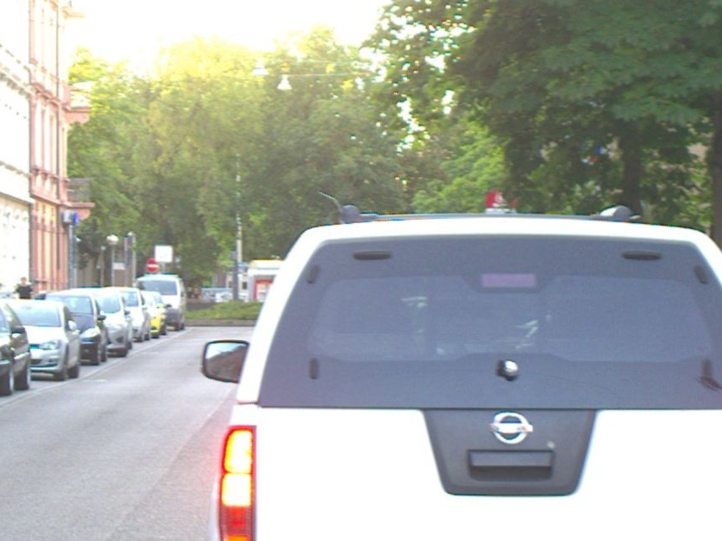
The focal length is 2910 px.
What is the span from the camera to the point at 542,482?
8.47m

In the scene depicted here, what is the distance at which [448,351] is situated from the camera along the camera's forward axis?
9264 millimetres

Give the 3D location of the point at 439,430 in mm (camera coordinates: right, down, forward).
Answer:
(228, 462, 8472)

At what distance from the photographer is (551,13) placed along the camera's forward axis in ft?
94.6

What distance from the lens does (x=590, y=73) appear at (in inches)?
1245

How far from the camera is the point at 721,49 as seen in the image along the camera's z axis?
27129 mm

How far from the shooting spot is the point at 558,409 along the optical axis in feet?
27.7

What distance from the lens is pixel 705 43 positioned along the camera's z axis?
31.5 metres

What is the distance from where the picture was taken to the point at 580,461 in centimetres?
841

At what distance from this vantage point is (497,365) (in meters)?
9.79
